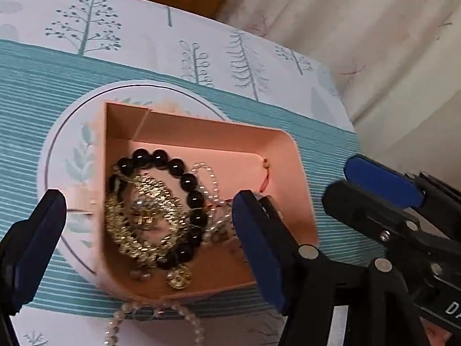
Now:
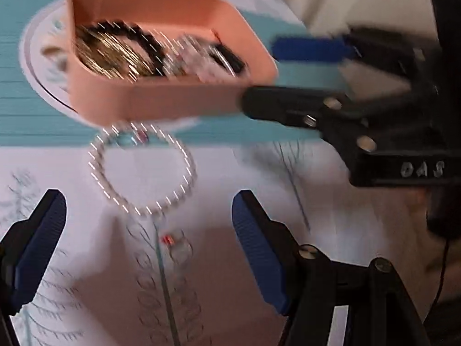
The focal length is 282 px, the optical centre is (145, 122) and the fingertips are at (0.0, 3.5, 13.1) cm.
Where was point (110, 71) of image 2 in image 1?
[140, 240]
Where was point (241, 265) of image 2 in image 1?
out of view
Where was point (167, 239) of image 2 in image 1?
out of view
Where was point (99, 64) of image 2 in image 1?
[128, 227]
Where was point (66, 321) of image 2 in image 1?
out of view
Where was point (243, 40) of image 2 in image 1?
[293, 186]
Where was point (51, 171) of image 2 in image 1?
[66, 339]
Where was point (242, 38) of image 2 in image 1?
[292, 183]
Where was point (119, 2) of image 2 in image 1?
[164, 123]
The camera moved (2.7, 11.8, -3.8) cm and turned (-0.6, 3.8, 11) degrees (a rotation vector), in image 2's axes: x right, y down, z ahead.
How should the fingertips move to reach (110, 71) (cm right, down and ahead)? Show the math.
Match in image 1: (140, 240)
Lens distortion: small
Without the rotation = (140, 240) rotated by (0.6, -3.8, -11) degrees = (144, 237)
Disparity in y = 237 - 71 = 166 px
Pixels from centre = 237 - 122 = 115 px
Depth = (focal length · move down - pixels from centre · move ahead) / disparity = (282 · 11.8 - 115 · (-3.8)) / 166 = (3327.6 - (-437)) / 166 = 3764.6 / 166 = 22.7 cm
Right of the camera = (x - centre x) · depth / focal length = (110 - 145) · 22.7 / 282 = -2.8 cm
Down from the camera = (y - centre y) · depth / focal length = (71 - 122) · 22.7 / 282 = -4.1 cm
From the fingertips = (right, down, depth) - fingertips = (-2.8, -4.1, 22.7) - (0.0, 3.5, 13.1) = (-2.8, -7.6, 9.6) cm
Between the fingers? no
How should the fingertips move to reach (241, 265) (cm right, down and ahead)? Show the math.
Match in image 1: out of view, so can't triangulate
Depth ≈ 16.7 cm
Right of the camera ≈ 6.6 cm
Down from the camera ≈ 9.8 cm
From the fingertips = (right, down, depth) - fingertips = (6.6, 9.8, 16.7) - (0.0, 3.5, 13.1) = (6.6, 6.3, 3.6) cm
Between the fingers? no
